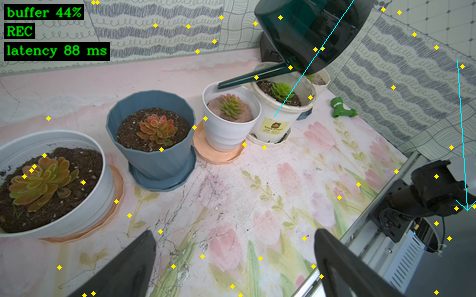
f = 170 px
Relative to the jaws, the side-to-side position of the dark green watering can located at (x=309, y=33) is 12cm to the right.
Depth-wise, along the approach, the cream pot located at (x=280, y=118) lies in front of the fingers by 31cm.
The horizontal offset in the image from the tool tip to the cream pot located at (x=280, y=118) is 11cm to the right.
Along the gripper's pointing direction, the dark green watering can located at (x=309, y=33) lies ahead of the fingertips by 25cm.
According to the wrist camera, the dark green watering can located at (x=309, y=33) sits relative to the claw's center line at 12cm up.
